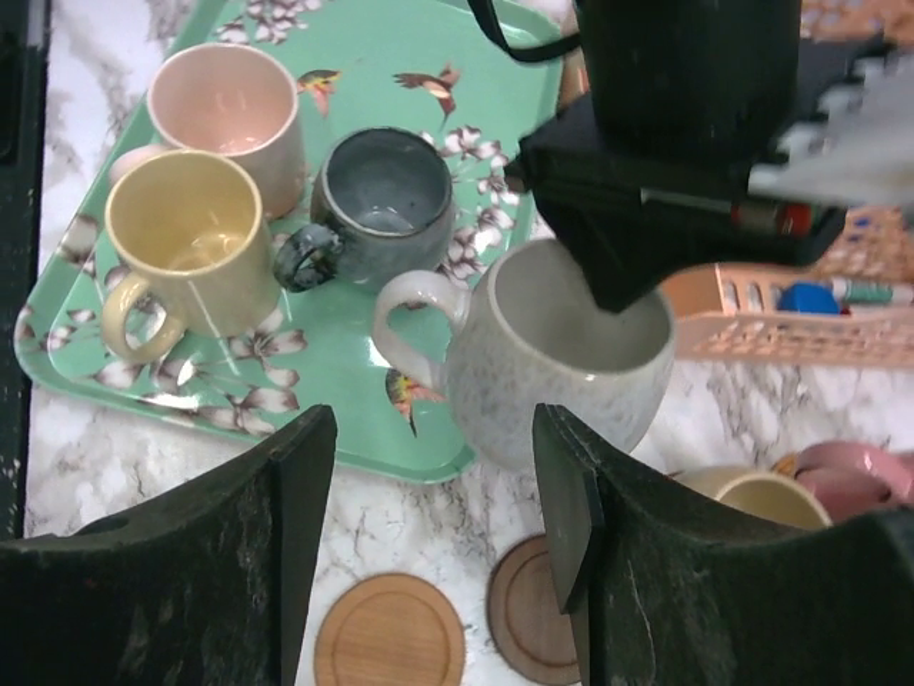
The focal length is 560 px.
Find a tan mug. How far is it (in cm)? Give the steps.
Pixel: (186, 222)
Edges: (162, 152), (194, 332)
Apparent size = √((194 − 162)² + (332 − 152)²) = 183 px
True size ≈ 11.1 cm
Depth = focal length × true size / apparent size = 560 × 11.1 / 183 = 34.0 cm
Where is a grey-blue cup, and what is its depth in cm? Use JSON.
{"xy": [382, 196], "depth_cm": 40.6}
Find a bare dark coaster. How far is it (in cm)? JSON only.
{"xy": [531, 632], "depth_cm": 35.2}
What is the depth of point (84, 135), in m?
0.42
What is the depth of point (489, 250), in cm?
44.2
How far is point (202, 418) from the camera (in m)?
0.36
